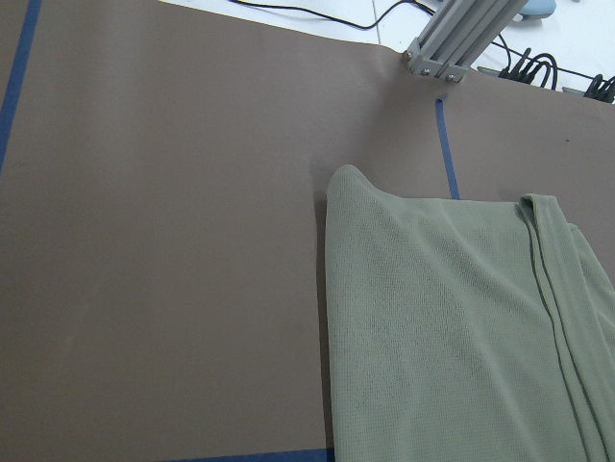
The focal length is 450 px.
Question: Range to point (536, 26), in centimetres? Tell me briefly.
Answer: The camera is separated from point (536, 26) by 80.9 centimetres.

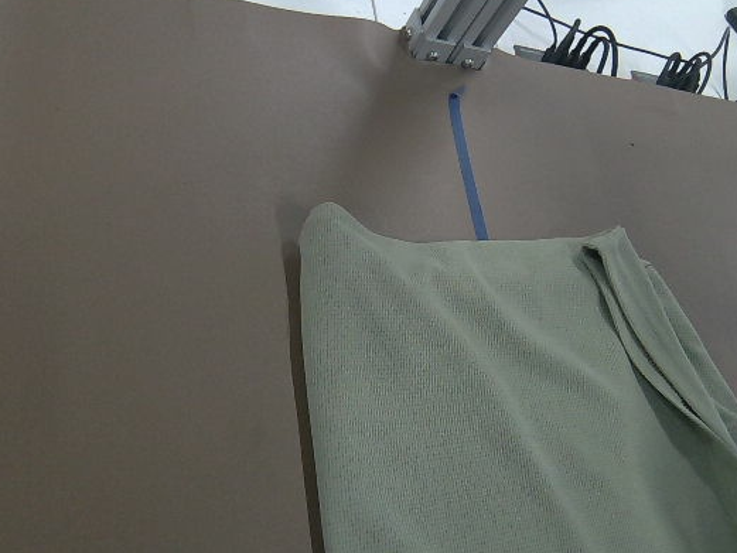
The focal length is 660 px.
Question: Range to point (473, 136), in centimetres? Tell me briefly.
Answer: The camera is separated from point (473, 136) by 51.3 centimetres.

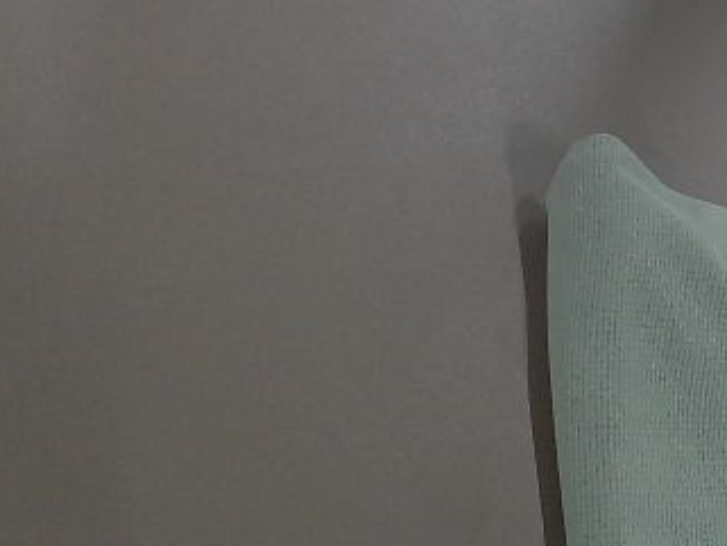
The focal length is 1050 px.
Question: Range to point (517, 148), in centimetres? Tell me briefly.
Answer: The camera is separated from point (517, 148) by 39.7 centimetres.

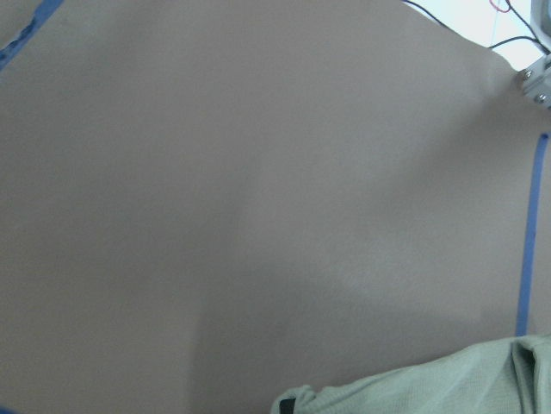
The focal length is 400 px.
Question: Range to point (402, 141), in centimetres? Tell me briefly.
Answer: The camera is separated from point (402, 141) by 32.0 centimetres.

